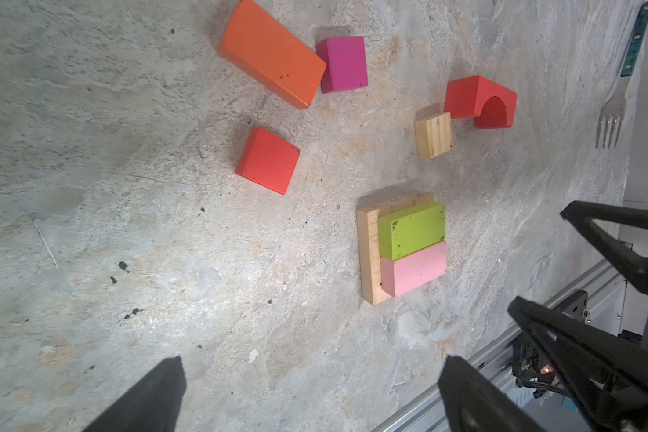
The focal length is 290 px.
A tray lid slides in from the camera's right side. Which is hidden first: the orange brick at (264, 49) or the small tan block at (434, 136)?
The small tan block.
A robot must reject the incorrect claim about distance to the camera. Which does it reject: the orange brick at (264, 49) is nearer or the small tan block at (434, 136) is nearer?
The small tan block is nearer.
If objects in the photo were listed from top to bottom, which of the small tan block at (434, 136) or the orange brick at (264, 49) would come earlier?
The orange brick.
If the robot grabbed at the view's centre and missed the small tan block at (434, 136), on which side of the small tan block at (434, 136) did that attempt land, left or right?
Left.
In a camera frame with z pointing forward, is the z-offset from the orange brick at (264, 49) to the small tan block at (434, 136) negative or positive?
Positive.
